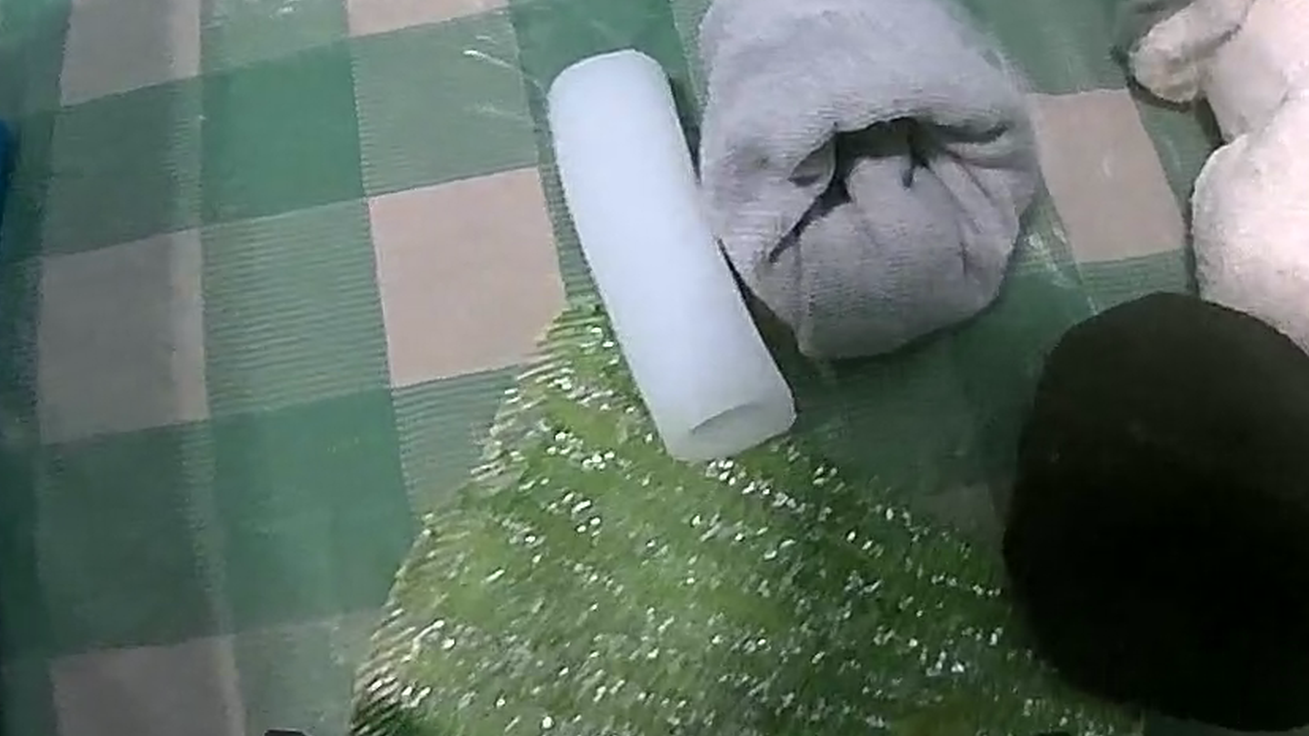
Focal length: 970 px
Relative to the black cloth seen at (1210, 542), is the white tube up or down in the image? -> up
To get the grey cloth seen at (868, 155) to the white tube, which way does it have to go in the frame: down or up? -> down
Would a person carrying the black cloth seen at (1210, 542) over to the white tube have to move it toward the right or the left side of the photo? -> left
